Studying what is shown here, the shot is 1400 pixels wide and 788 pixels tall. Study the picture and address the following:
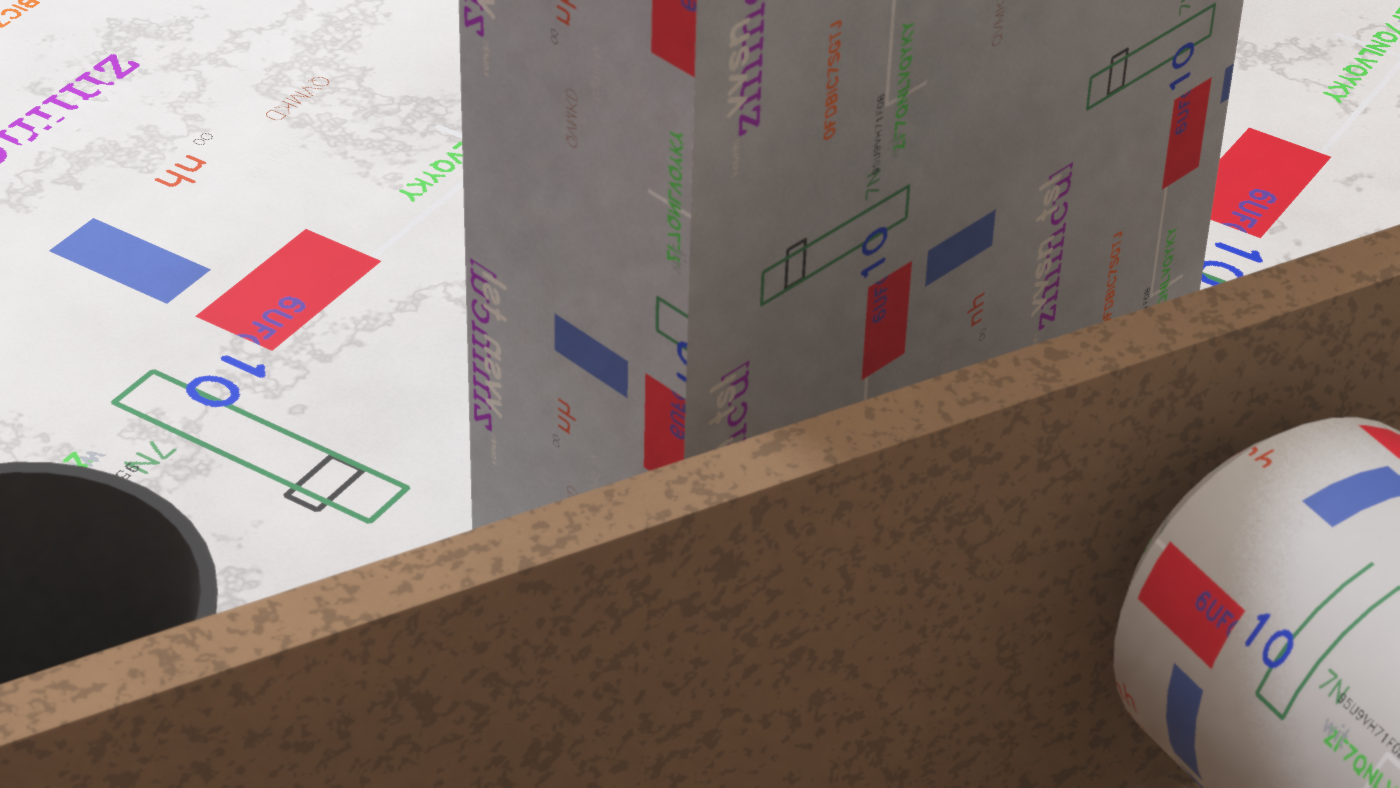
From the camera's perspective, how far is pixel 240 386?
77.8 centimetres

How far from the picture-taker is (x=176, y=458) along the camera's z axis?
29.83 inches

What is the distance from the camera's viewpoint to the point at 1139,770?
0.677 metres

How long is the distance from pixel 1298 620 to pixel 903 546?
7.2 centimetres

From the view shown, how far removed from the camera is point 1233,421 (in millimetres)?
625

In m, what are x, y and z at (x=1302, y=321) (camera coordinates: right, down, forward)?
(0.113, -0.014, 0.617)

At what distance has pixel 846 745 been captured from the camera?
625 mm

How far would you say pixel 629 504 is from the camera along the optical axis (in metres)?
0.567

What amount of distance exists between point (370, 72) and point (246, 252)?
0.278ft

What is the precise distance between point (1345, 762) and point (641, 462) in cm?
16.2

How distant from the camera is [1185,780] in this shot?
0.682 meters

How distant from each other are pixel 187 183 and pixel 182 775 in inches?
12.74

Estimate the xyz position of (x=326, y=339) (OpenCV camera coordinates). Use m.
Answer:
(-0.090, -0.013, 0.793)

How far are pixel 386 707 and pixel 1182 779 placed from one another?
19.9cm

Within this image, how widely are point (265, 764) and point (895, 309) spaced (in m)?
0.186

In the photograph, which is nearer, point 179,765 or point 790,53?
point 179,765

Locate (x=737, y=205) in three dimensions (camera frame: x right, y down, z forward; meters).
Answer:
(0.007, -0.035, 0.616)

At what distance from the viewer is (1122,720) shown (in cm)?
66.4

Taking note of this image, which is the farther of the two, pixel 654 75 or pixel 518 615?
pixel 654 75

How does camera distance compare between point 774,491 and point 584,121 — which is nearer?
point 774,491

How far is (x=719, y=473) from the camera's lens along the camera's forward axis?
574mm
